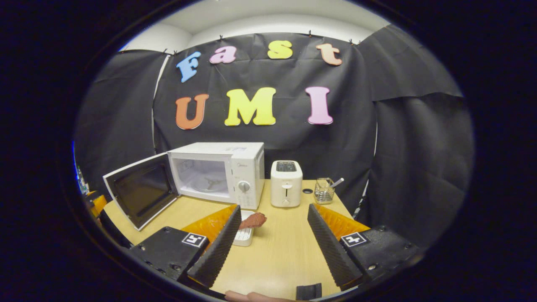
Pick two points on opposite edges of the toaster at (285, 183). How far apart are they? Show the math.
Actual size ≈ 12.0 cm
Edge pixels: (270, 183), (301, 183)
Apparent size = 301 − 270 = 31 px
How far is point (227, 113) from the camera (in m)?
0.857
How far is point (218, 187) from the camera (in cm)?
61.2
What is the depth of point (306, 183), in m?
0.775
